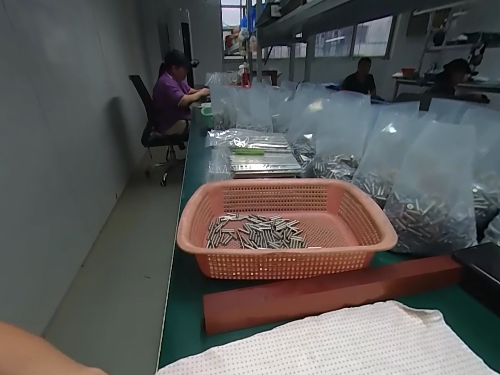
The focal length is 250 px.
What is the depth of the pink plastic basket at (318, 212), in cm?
42.5
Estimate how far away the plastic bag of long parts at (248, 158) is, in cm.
58.0
